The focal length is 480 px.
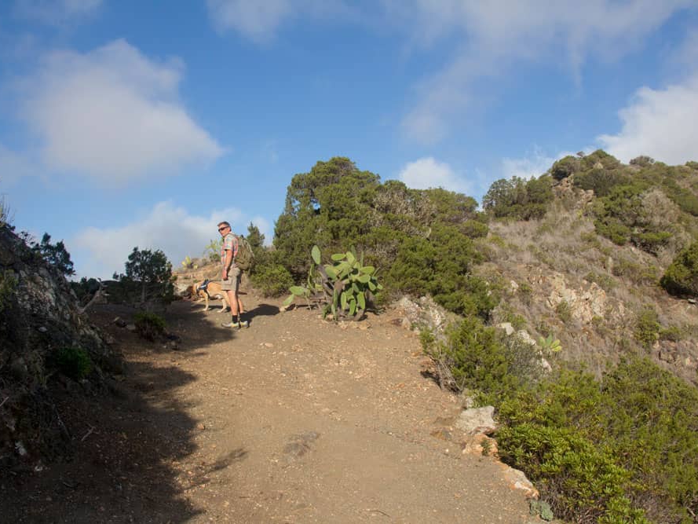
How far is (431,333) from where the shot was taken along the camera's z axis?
26.6 ft

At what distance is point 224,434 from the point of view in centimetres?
515

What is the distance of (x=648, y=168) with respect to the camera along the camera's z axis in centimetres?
3269

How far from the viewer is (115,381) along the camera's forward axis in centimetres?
575

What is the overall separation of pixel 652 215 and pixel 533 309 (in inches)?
381

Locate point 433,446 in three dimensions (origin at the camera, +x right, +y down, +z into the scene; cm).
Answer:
(96, 209, 549)

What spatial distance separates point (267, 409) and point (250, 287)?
8726mm

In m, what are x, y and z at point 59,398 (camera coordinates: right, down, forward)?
(-2.70, 1.27, 4.48)

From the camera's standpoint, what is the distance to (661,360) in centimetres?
1322

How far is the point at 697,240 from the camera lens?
16940mm

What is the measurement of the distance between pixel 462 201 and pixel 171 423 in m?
24.7

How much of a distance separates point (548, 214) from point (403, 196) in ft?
36.9

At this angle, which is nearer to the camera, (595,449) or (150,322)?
(595,449)

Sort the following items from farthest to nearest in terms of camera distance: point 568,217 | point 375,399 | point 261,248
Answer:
point 568,217 → point 261,248 → point 375,399

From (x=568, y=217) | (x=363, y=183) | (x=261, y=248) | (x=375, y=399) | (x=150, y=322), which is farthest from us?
(x=568, y=217)

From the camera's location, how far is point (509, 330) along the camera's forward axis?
454 inches

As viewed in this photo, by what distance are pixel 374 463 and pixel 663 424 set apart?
12.4ft

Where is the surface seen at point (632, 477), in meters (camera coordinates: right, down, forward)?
(2.89, 2.19, 4.96)

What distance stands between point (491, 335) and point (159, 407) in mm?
4604

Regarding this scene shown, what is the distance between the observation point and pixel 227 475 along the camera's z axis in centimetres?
437

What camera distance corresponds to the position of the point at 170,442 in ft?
15.5

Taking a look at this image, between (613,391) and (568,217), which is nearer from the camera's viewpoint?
(613,391)
